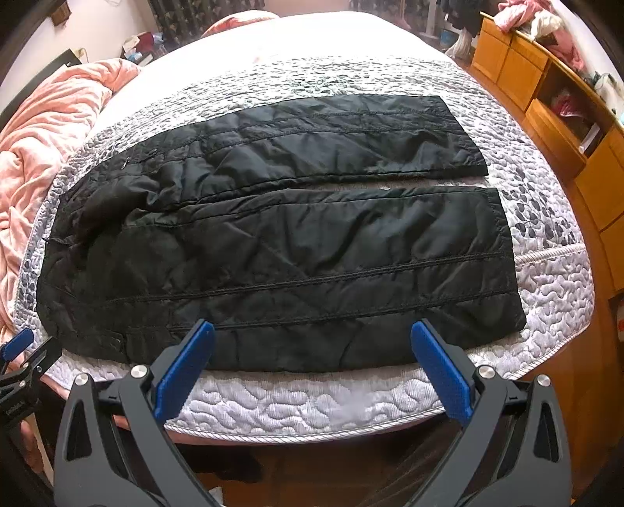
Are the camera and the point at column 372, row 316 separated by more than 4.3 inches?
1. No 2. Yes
2

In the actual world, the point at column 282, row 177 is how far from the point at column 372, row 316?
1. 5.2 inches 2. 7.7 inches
2

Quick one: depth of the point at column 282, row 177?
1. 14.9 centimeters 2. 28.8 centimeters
2

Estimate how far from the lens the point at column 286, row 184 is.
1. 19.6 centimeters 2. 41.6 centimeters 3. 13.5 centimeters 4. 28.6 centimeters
4

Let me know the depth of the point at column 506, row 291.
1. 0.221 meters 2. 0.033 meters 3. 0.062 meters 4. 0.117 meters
1

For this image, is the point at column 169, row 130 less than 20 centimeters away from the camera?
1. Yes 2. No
2

